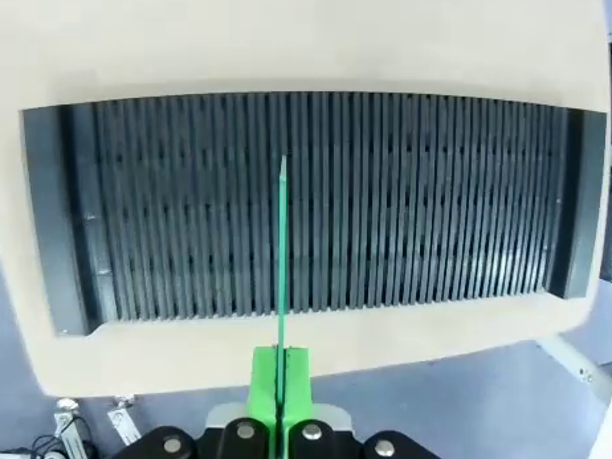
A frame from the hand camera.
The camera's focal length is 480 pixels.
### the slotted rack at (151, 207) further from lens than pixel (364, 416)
nope

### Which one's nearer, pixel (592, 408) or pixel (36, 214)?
pixel (36, 214)

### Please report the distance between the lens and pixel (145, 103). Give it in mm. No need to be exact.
324

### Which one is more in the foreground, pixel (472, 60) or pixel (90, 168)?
pixel (90, 168)

